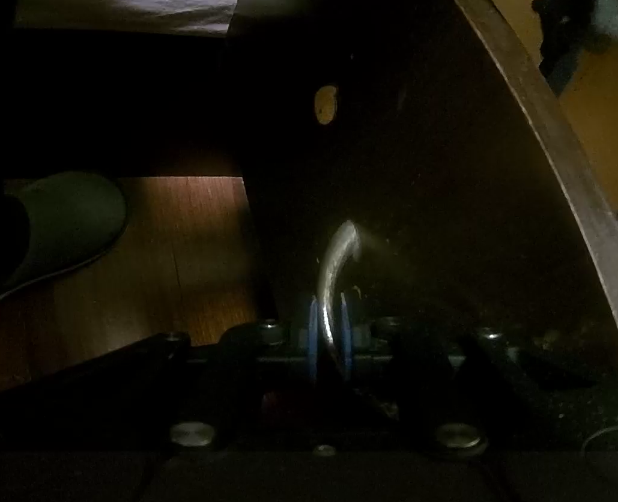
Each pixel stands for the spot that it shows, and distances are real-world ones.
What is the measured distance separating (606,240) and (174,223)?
44.6 centimetres

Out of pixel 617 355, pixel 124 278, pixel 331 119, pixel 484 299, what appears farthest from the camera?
pixel 124 278

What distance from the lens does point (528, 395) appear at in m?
0.063

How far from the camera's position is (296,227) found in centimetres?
20.7

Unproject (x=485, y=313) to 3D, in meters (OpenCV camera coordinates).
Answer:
(0.045, 0.017, 0.107)

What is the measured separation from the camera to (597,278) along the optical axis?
76 millimetres

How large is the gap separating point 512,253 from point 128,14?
0.323m

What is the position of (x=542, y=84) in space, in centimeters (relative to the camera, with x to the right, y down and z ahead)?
(5.9, -4.1, 9.6)

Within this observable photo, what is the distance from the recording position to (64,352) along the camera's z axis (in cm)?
38.0

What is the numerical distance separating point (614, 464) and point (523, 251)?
59mm

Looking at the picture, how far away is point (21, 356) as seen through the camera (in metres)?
0.359

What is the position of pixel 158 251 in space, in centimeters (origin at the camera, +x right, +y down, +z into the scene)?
(-16.0, 0.3, 45.6)

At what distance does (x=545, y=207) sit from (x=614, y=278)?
0.022m

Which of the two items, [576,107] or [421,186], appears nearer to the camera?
[421,186]

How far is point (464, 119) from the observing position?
0.345 ft

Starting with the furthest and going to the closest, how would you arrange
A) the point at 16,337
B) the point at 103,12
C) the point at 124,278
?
the point at 124,278 → the point at 16,337 → the point at 103,12

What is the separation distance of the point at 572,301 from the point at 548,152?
33 mm

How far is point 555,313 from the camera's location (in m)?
0.087

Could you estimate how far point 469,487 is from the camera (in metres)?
0.046

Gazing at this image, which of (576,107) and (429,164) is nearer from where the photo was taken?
(429,164)

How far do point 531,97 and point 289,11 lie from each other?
140 mm

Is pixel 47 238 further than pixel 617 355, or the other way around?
pixel 47 238

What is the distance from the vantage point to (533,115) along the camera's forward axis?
89 mm
